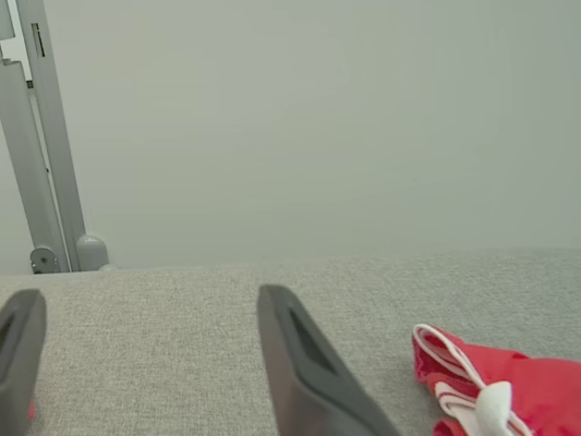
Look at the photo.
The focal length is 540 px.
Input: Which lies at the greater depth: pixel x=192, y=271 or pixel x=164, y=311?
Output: pixel x=192, y=271
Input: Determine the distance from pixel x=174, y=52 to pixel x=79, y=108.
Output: 12.5 cm
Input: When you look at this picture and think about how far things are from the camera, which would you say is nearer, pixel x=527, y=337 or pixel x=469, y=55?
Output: pixel x=527, y=337
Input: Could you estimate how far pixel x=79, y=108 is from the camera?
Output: 58.7 cm
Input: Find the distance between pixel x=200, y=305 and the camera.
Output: 32.2 cm
